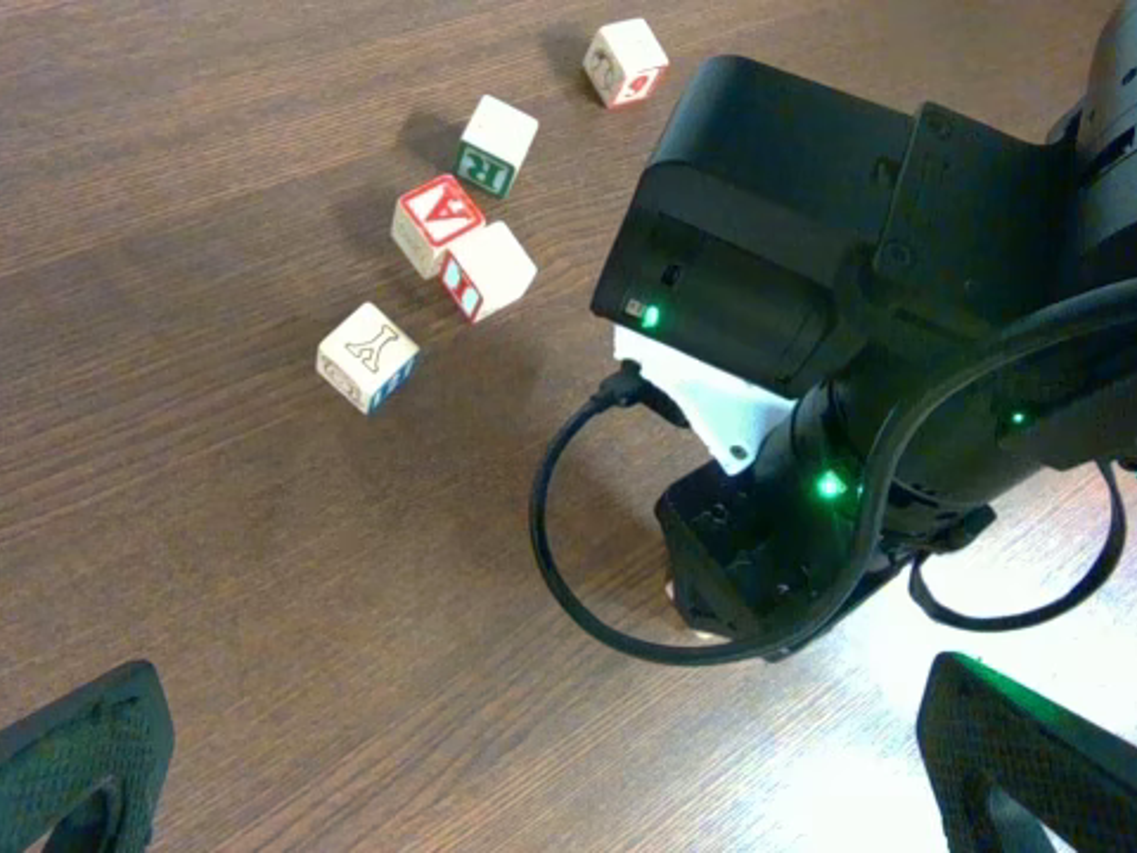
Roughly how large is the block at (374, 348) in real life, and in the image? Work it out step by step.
Real size: about 3.7 cm
Edges: (335, 387), (397, 326)
Size in the image = sqrt((397 - 335)^2 + (387 - 326)^2) = 87 px
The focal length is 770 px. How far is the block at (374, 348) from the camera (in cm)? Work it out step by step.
Distance = focal length * real size / size in the image = 770 * 3.7 / 87 = 32.7 cm
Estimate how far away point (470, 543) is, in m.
0.340
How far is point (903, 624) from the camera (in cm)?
39.2
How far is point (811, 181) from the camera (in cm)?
15.9
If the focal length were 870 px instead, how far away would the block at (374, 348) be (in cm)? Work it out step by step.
Distance = focal length * real size / size in the image = 870 * 3.7 / 87 = 37.0 cm
